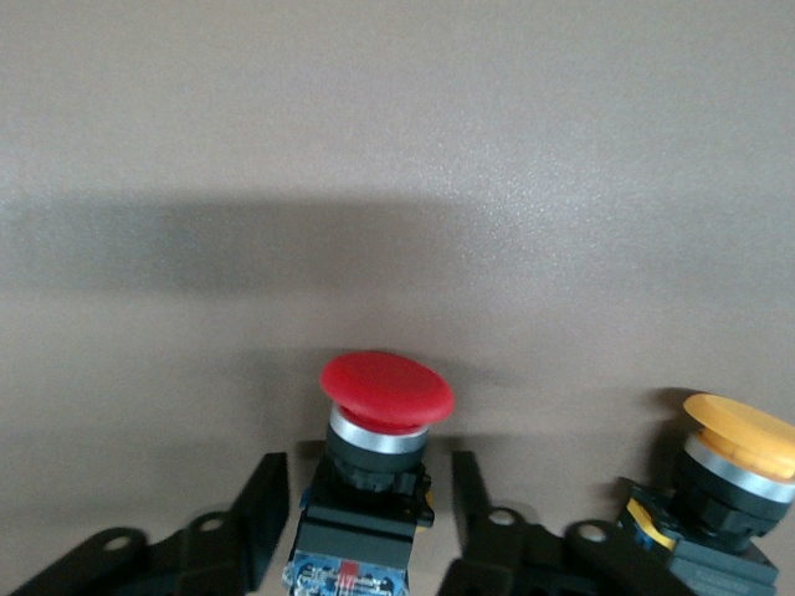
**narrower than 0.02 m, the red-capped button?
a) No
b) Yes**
a

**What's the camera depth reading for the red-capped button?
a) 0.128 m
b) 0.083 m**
a

